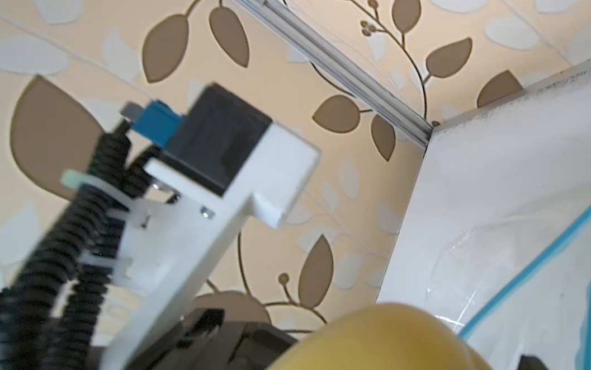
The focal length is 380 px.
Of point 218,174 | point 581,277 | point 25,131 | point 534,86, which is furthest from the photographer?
point 25,131

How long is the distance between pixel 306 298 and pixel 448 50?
0.437 meters

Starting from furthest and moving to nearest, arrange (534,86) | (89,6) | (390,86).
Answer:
(390,86)
(89,6)
(534,86)

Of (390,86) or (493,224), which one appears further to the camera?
(390,86)

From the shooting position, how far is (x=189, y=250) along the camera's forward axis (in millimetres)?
129

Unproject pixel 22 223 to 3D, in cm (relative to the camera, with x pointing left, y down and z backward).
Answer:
(31.0, 4.0, -53.8)

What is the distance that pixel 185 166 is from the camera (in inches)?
5.33

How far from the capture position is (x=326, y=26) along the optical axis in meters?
0.644

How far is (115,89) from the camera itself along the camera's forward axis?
0.589m

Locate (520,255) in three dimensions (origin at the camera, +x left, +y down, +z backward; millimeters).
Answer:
(-248, 74, -376)

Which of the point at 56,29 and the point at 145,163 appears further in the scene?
the point at 56,29

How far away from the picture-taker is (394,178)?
0.729m

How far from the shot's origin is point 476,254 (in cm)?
43.8

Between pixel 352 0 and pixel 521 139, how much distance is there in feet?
1.048

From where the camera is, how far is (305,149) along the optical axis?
0.446 feet

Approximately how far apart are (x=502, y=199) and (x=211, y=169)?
41.9 centimetres

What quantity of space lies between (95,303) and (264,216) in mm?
58

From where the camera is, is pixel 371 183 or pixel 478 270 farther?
pixel 371 183

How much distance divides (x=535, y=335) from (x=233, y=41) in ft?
1.921

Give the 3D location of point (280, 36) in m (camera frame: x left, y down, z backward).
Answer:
(0.019, -0.248, -0.682)

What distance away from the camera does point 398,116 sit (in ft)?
2.373

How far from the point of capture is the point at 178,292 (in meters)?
0.127

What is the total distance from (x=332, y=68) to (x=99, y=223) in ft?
2.004
